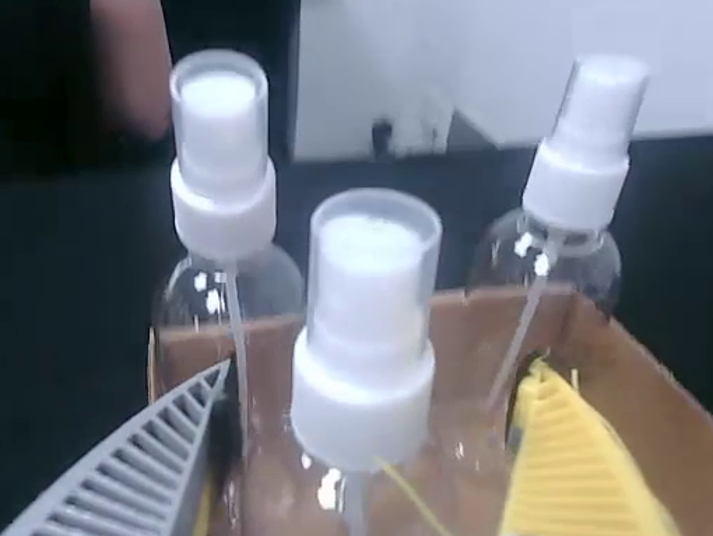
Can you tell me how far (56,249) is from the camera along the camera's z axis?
0.33 metres

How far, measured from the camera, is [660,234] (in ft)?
1.28

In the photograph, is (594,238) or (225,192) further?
(594,238)

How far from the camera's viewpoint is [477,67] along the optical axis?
139.1cm

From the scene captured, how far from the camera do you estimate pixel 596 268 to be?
0.17 meters

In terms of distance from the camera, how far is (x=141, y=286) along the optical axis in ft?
1.02

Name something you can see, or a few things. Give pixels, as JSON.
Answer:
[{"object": "held bottle", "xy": [361, 396]}]

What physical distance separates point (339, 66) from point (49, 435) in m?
1.69

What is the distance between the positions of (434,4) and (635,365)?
150.3 cm

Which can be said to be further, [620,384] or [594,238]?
[620,384]

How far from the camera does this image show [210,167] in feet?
0.37

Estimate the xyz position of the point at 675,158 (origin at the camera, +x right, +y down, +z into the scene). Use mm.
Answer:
(229, -78, 478)

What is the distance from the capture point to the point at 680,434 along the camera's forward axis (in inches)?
7.93

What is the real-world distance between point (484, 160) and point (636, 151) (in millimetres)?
117

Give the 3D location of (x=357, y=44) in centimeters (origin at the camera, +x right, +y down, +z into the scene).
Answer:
(0.1, -62.0, 177.2)

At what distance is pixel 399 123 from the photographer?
1819 mm

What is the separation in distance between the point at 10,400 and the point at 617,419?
0.23 meters

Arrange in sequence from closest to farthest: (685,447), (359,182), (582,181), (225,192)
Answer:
(225,192) → (582,181) → (685,447) → (359,182)
